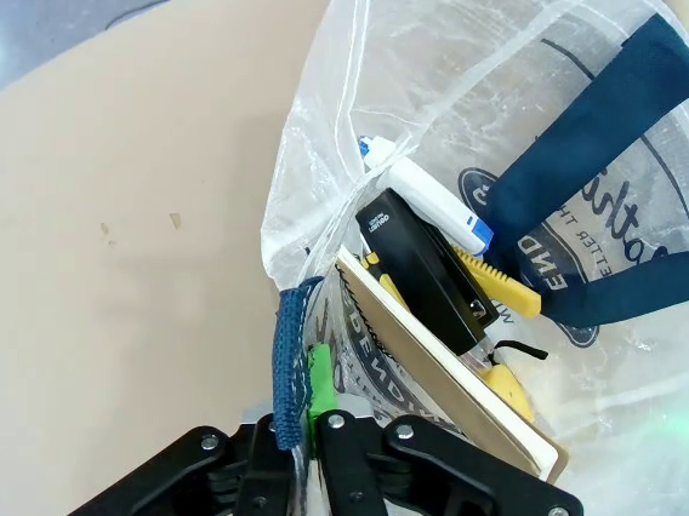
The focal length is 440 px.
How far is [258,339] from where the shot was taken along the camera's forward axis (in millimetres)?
329

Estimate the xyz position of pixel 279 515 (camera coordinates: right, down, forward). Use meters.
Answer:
(-0.012, 0.049, 0.073)

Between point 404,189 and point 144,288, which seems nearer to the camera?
point 404,189

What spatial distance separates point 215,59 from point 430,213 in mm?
224

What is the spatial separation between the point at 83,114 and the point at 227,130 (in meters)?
0.128

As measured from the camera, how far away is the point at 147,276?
31.6cm

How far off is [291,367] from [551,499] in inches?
2.70

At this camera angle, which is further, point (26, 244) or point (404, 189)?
point (26, 244)

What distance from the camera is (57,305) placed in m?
0.300

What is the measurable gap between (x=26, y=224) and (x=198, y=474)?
32.0 centimetres

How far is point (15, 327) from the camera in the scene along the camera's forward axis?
292 millimetres

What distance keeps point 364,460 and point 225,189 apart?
10.85 inches

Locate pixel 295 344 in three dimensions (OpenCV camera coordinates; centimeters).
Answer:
(-1.2, 2.2, 11.0)

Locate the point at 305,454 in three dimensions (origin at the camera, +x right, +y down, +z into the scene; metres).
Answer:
(-0.009, 0.048, 0.099)

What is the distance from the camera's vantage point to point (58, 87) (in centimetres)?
30.4

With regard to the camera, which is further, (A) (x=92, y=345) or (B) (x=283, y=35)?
(B) (x=283, y=35)

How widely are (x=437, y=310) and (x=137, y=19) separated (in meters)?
0.344

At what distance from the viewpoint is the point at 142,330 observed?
31.3 cm

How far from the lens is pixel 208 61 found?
0.329m

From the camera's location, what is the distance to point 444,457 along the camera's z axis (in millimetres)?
92

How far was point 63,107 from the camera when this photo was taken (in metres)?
0.305
